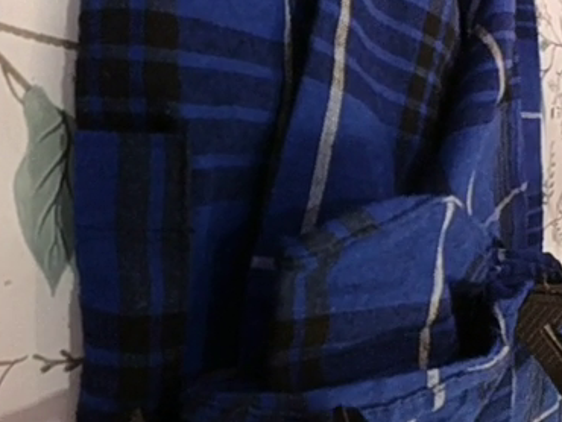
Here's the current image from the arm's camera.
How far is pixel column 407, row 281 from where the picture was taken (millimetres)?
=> 123 mm
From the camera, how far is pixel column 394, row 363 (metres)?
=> 0.124 m
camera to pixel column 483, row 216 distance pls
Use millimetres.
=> 190 mm
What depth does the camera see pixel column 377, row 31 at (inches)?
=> 5.5 in
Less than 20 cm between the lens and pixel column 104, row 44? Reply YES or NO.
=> YES
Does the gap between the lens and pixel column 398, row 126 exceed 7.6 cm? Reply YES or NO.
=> YES
